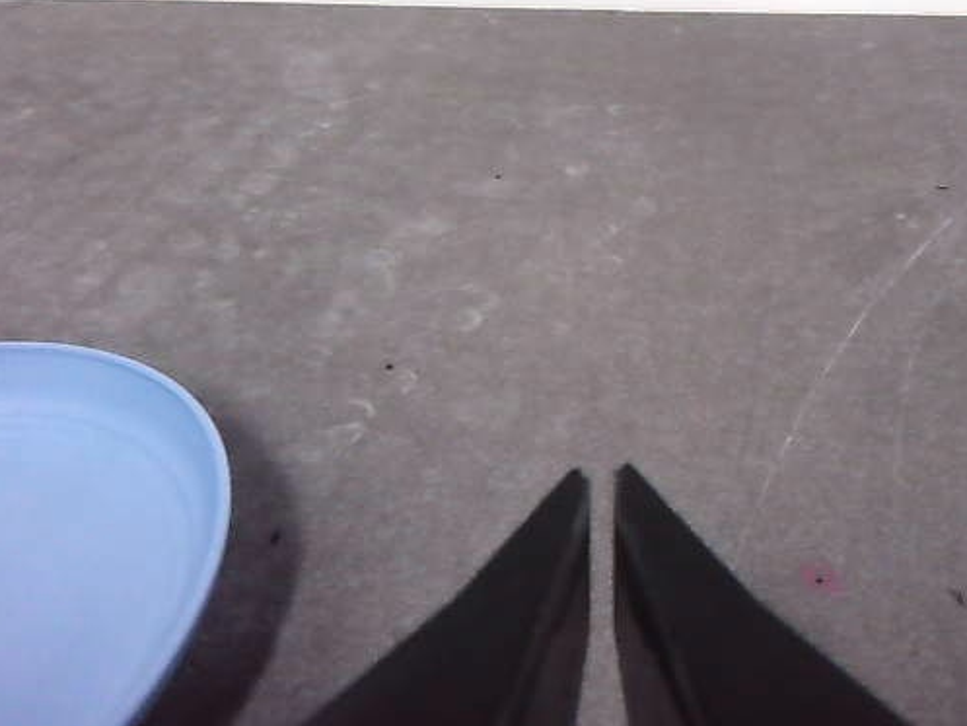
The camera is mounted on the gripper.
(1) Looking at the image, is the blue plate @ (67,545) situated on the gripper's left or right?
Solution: left
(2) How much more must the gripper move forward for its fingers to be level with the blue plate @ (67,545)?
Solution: about 11.1 cm
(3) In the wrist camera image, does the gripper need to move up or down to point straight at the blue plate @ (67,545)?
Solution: down
